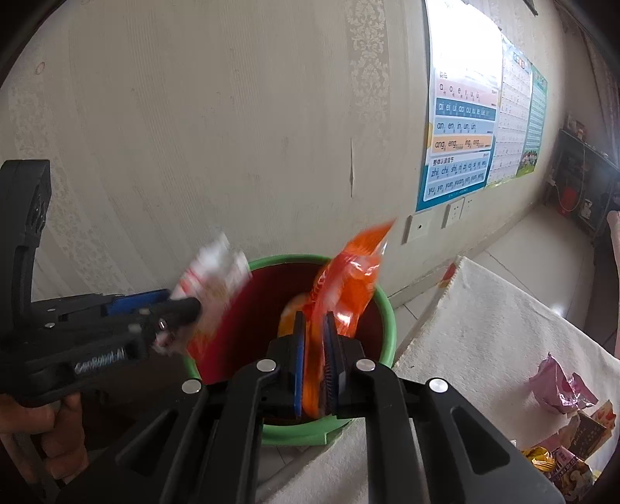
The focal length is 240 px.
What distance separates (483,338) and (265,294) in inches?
12.81

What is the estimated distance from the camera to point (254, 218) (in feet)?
1.213

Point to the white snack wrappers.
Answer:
[217, 271]

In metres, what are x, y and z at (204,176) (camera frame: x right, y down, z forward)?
(-0.146, -0.118, 0.291)

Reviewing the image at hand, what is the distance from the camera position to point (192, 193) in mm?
298

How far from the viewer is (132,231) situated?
0.923ft

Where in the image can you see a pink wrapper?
(558, 388)

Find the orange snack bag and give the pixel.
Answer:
(349,283)

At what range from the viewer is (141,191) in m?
0.257

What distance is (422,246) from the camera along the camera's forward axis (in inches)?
25.67

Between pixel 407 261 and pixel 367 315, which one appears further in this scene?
pixel 407 261

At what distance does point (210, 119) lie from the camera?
247 mm

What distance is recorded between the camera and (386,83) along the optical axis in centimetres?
30.4

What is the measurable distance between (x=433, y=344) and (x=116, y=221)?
0.456 m

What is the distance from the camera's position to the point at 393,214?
1.678 ft

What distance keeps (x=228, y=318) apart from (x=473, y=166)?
2.418 ft

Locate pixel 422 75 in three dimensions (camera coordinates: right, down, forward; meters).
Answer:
(0.212, -0.353, 0.310)

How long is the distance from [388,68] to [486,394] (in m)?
0.492

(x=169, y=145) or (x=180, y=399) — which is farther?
(x=169, y=145)

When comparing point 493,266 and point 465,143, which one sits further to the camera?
point 493,266

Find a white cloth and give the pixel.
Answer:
[484, 322]
